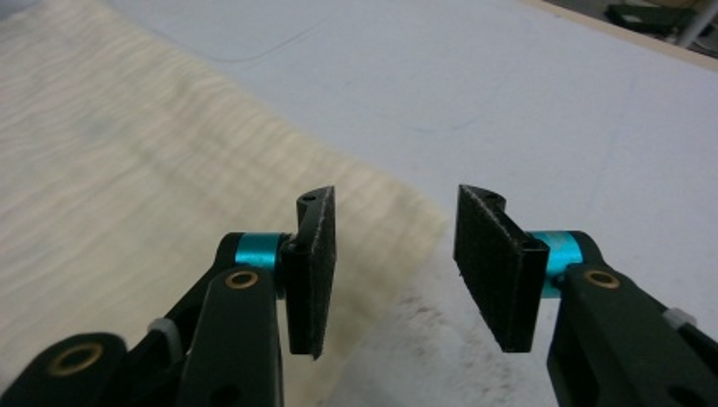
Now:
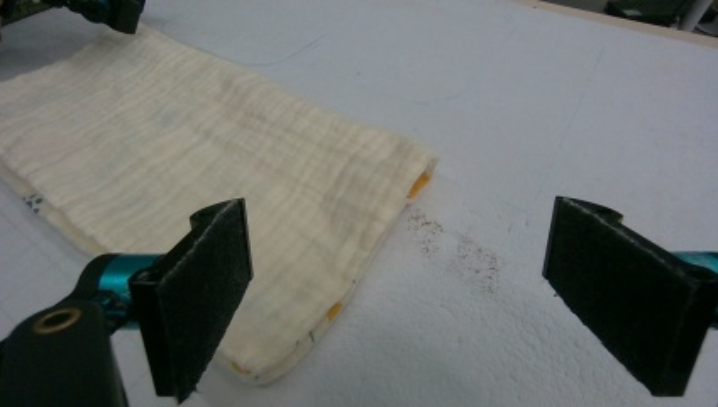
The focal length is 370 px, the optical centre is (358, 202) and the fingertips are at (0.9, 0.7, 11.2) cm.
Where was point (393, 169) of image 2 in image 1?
[394, 237]
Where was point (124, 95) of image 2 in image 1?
[46, 88]
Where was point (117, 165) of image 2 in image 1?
[13, 192]
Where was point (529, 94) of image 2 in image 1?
[553, 128]
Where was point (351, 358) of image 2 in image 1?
out of view
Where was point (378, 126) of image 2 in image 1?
[373, 165]
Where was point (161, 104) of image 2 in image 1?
[93, 106]
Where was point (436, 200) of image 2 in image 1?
[436, 276]
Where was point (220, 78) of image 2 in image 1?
[176, 78]
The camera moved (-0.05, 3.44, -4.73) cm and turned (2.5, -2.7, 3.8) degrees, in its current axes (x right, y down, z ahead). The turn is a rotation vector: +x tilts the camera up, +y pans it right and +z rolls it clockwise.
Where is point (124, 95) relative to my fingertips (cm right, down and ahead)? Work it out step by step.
In image 1: (46, 88)
Lens distortion: small
Corrected for the turn = (46, 88) rotated by (-2.5, 2.7, -3.8) degrees = (72, 129)
Parallax in x = 72 − 124 = -52 px
Pixels from centre = 72 − 358 = -286 px
Depth = (focal length × move right − pixels from centre × move ahead) ÷ parallax = (370 × (-0.05) − (-286) × (-4.73)) ÷ (-52) = (-18.5 − 1352.78) ÷ (-52) = -1371.28 ÷ (-52) = 26.4 cm
Right of the camera ≈ -17.0 cm
Down from the camera ≈ -7.7 cm
From the fingertips = (right, down, depth) − fingertips = (-17.0, -7.7, 26.4) − (0.9, 0.7, 11.2) = (-17.9, -8.4, 15.2) cm
Would the fingertips close on that exact spot? no
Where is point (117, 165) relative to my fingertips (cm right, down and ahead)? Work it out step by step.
In image 1: (13, 192)
Lens distortion: small
Corrected for the turn = (13, 192) rotated by (-2.5, 2.7, -3.8) degrees = (45, 230)
Parallax in x = 45 − 117 = -72 px
Pixels from centre = 45 − 358 = -313 px
Depth = (focal length × move right − pixels from centre × move ahead) ÷ parallax = (370 × (-0.05) − (-313) × (-4.73)) ÷ (-72) = (-18.5 − 1480.49) ÷ (-72) = -1498.99 ÷ (-72) = 20.8 cm
Right of the camera ≈ -13.7 cm
Down from the camera ≈ -2.1 cm
From the fingertips = (right, down, depth) − fingertips = (-13.7, -2.1, 20.8) − (0.9, 0.7, 11.2) = (-14.6, -2.8, 9.6) cm
Would the fingertips close on that exact spot? no
